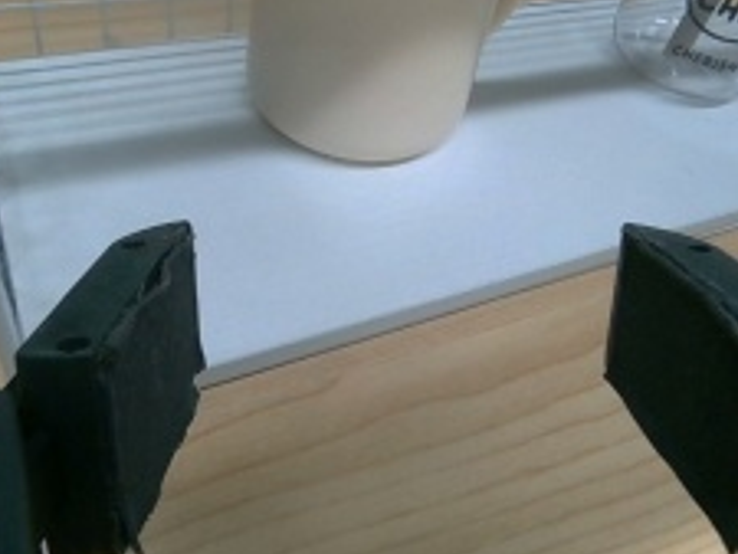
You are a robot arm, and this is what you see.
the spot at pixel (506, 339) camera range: 23.9 cm
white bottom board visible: yes
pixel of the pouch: not in frame
